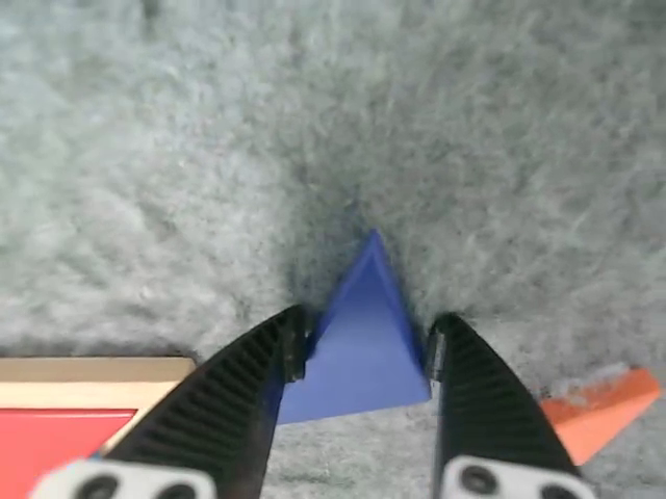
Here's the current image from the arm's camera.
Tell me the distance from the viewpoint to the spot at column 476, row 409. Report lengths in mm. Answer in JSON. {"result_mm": 90}
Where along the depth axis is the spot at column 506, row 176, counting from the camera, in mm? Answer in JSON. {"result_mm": 100}
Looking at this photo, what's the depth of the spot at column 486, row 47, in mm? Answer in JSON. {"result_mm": 87}
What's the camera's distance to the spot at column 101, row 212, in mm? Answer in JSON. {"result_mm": 105}
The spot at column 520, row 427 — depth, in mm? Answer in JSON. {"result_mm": 86}
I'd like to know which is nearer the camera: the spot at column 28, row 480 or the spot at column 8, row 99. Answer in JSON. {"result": "spot at column 8, row 99"}
